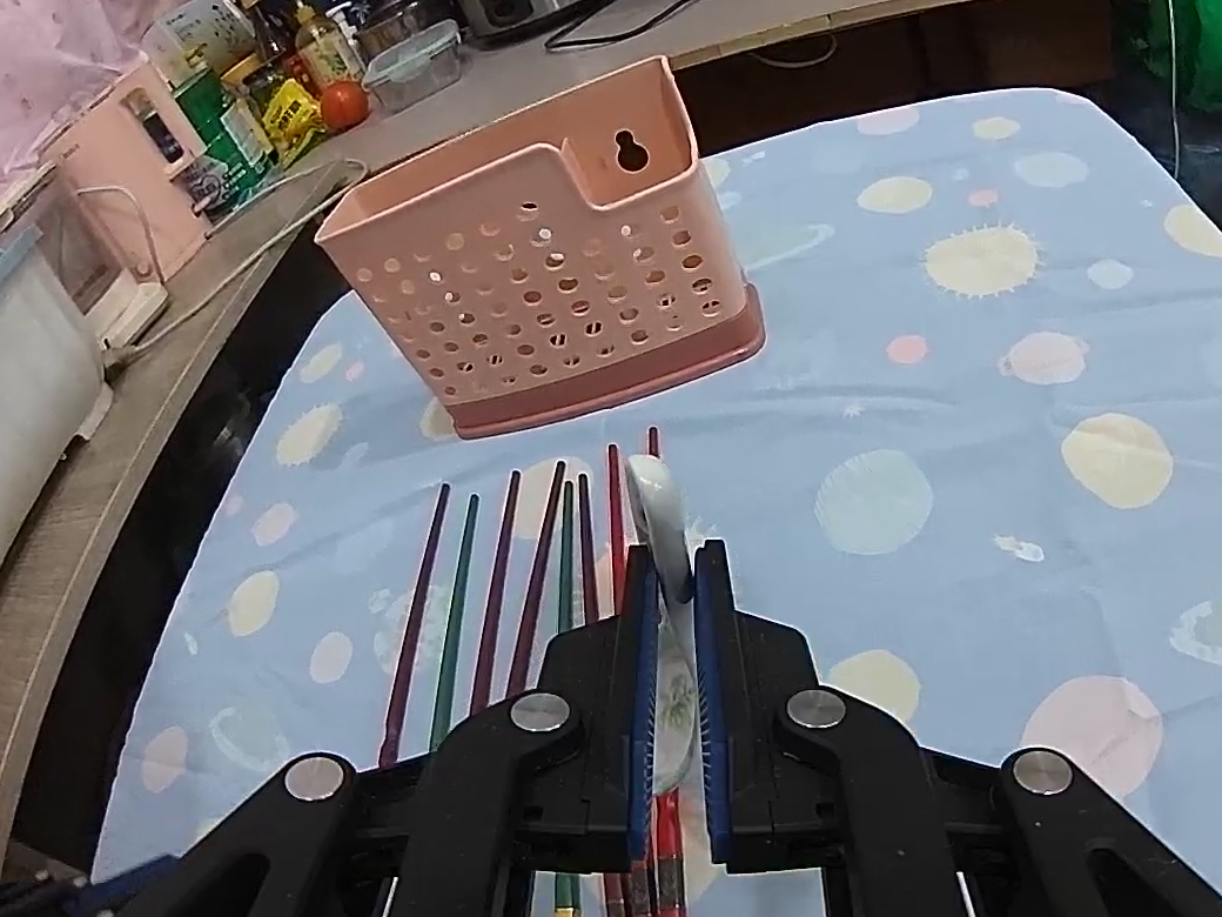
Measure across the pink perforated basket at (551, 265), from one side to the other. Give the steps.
Physical span: about 15.6 cm
Edge pixels: (483, 128), (591, 408)
Span in pixels = sqrt((591 - 483)^2 + (408 - 128)^2) = 300 px
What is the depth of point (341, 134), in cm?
95.1
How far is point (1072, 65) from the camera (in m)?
0.76
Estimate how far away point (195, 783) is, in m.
0.28
